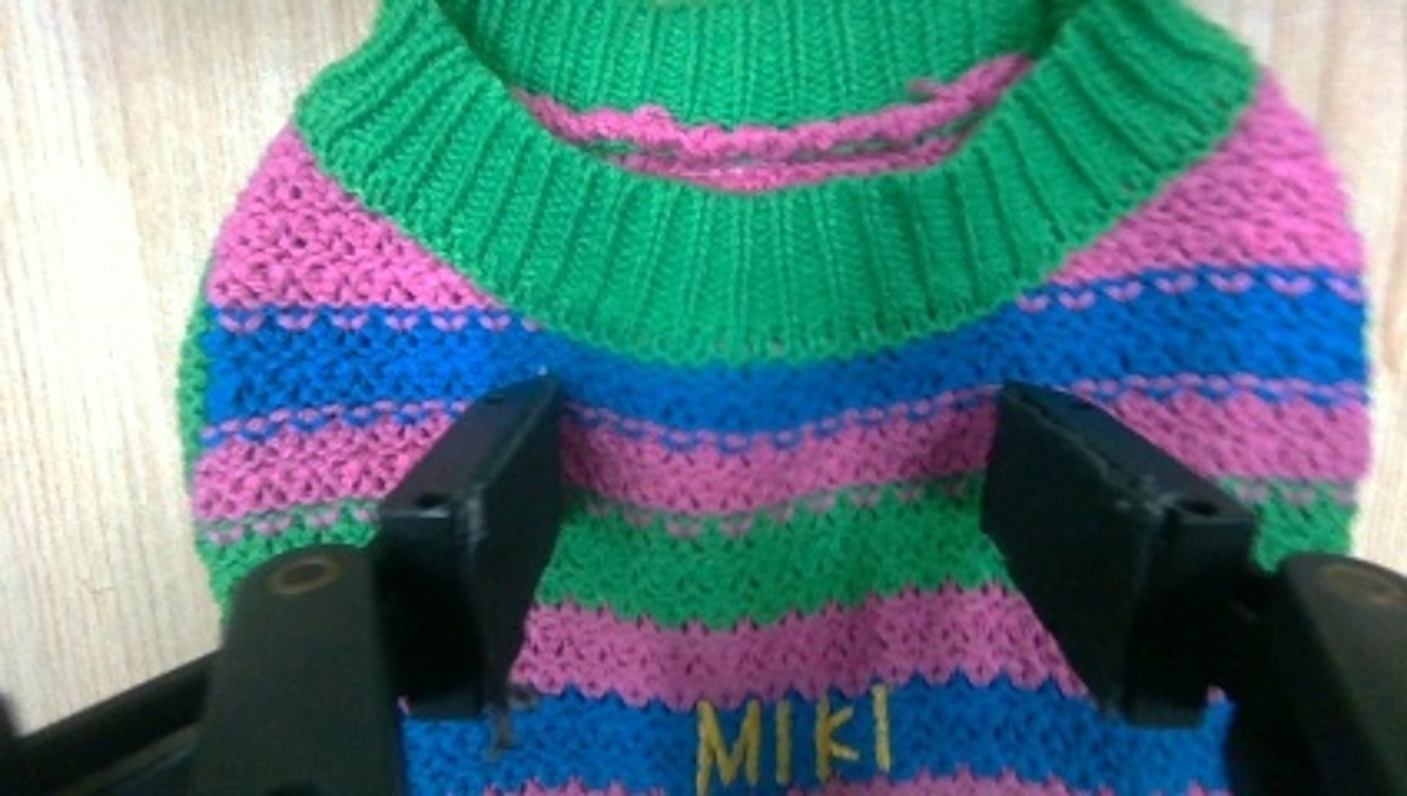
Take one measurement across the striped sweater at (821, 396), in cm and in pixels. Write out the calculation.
True size ~ 14.0 cm
Edges: (180, 396), (1365, 396)
Size in pixels = 1365 - 180 = 1185 px
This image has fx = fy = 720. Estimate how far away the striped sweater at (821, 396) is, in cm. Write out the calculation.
Distance from the camera = focal length * true size / size in pixels = 720 * 14.0 / 1185 = 8.5 cm
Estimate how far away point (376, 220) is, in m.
0.086
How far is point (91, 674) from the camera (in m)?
0.126
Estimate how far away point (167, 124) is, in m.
0.109
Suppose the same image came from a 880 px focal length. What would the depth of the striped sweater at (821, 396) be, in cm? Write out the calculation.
Distance from the camera = focal length * true size / size in pixels = 880 * 14.0 / 1185 = 10.4 cm
